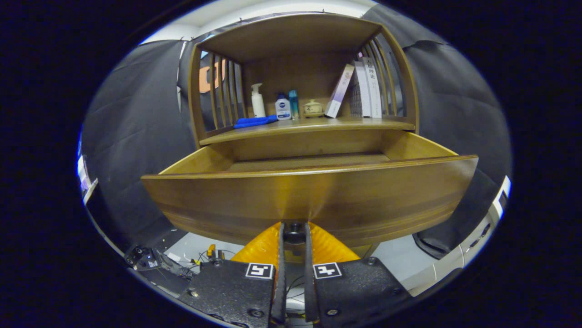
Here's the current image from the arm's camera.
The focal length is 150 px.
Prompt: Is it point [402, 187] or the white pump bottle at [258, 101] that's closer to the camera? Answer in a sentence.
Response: That's point [402, 187].

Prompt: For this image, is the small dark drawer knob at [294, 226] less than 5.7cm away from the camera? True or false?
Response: false

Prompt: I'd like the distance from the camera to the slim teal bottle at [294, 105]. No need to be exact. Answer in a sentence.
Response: The camera is 56cm from the slim teal bottle at [294, 105].

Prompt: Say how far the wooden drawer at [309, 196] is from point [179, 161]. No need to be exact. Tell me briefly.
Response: 27cm or so.

